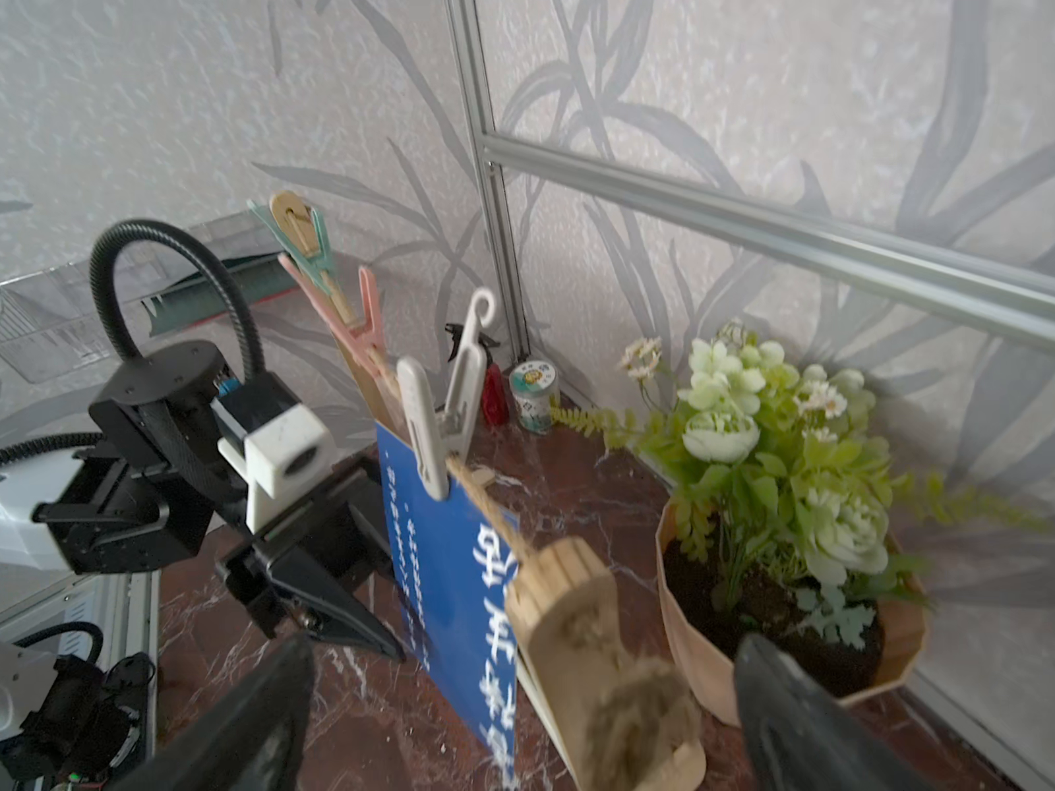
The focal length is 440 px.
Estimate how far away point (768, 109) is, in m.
0.368
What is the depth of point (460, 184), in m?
0.759
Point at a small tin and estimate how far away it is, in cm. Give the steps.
Position in the image: (533, 380)
Opposite edges: (530, 360), (541, 433)
Span in the image = sqrt((541 - 530)**2 + (433 - 360)**2) = 74 px
Actual span ~ 12.1 cm
Depth = focal length * actual span / span in the image = 440 * 12.1 / 74 = 71.9 cm
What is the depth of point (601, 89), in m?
0.505
